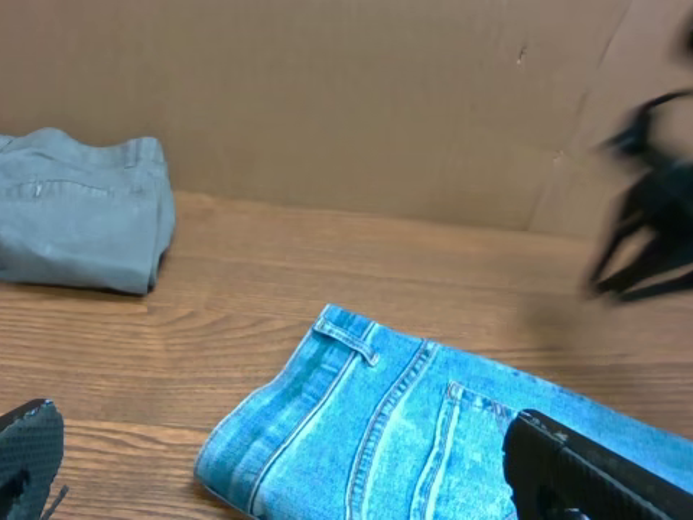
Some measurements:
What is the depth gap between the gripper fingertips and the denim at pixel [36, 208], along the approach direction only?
33.1 centimeters

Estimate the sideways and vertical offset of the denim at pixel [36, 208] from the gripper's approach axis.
Left by 22.9 centimeters, then down by 7.2 centimeters

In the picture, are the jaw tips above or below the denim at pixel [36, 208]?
Below

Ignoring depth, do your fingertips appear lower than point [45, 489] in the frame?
No

